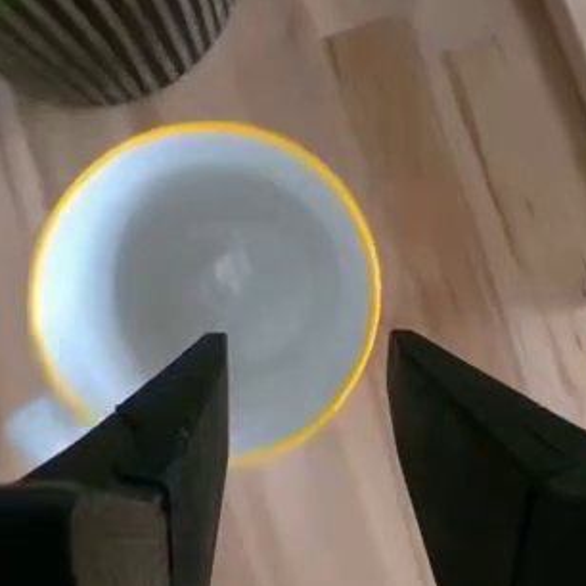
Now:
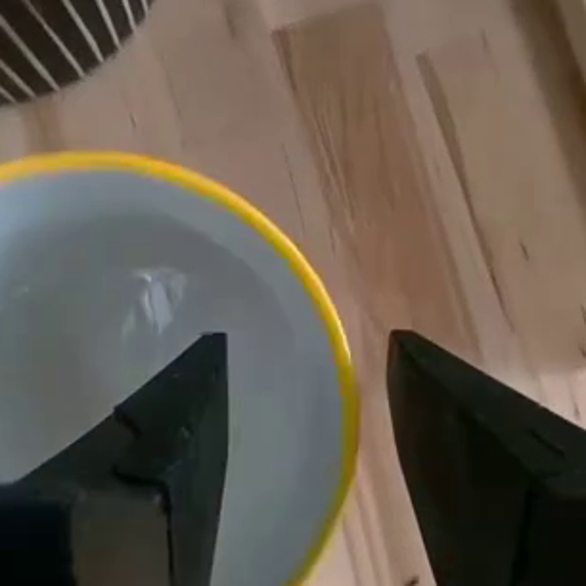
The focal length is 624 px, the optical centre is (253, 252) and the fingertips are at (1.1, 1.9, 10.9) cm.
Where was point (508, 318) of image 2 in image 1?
[519, 265]
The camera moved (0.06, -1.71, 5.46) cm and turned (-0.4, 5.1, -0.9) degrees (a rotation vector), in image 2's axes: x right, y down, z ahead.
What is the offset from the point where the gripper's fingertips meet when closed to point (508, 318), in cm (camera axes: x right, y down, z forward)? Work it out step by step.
Match in image 1: (519, 265)
Lens distortion: small
With the camera's turn undone = (519, 265) rotated by (0.4, -5.1, 0.9) degrees = (455, 264)
Parallax in y = 264 - 318 = -54 px
Pixels from centre = 264 - 252 = 12 px
Depth = (focal length * move down - pixels from centre * move ahead) / parallax = (624 * (-1.71) - 12 * 5.46) / (-54) = (-1067.04 - 65.52) / (-54) = -1132.56 / (-54) = 21.0 cm
Right of the camera = (x - centre x) * depth / focal length = (508 - 253) * 21.0 / 624 = 8.6 cm
Down from the camera = (y - centre y) * depth / focal length = (318 - 252) * 21.0 / 624 = 2.2 cm
Offset = (right, down, depth) - fingertips = (8.6, 2.2, 21.0) - (1.1, 1.9, 10.9) = (7.5, 0.3, 10.1) cm
If I closed now, would that point be between the fingertips? no
